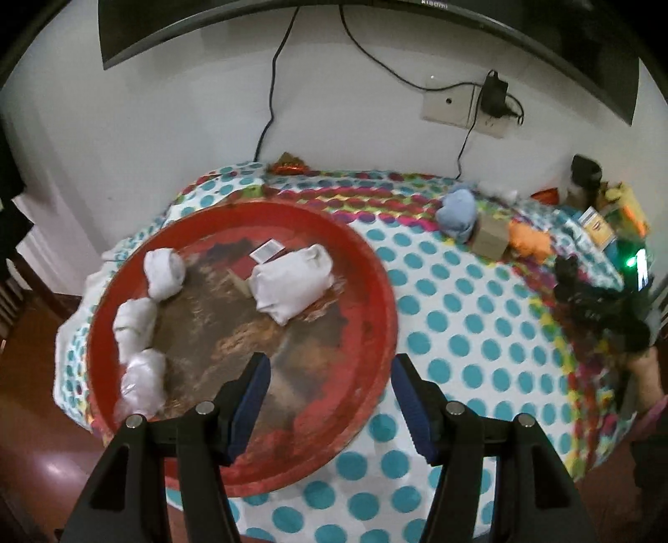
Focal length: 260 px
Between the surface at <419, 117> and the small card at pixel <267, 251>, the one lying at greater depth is the surface at <419, 117>.
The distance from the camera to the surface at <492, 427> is 6.4 cm.
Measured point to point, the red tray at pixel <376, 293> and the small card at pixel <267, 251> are 11.9 cm apart.
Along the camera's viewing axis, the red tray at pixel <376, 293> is 23.2 cm out.
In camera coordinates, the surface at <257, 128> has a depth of 37.6 cm.
